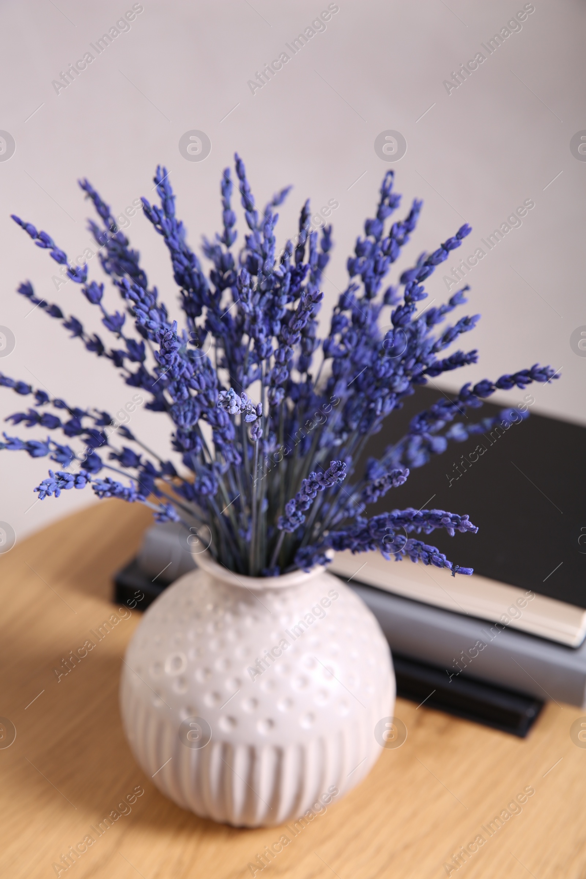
foreground pick, the spot at (57, 596) vs the round bulbous vase at (255, 693) - The round bulbous vase at (255, 693)
foreground pick, the spot at (84, 612) vs the vase rim - The vase rim
3D distance between the round bulbous vase at (255, 693) and the lavender flower spike at (310, 495) - 0.108 metres
